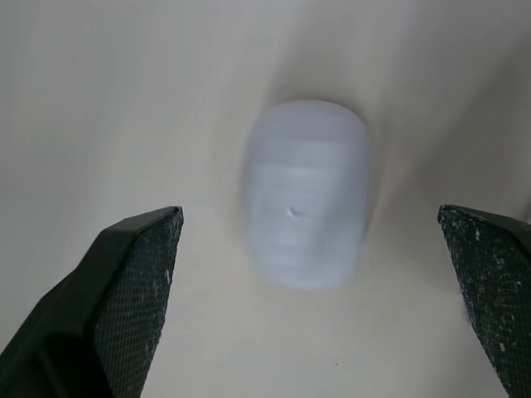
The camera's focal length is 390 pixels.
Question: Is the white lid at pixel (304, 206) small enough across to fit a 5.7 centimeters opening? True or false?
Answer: true

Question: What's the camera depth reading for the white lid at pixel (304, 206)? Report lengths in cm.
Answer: 12 centimeters

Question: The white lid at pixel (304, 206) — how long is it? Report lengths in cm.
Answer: 6 centimeters

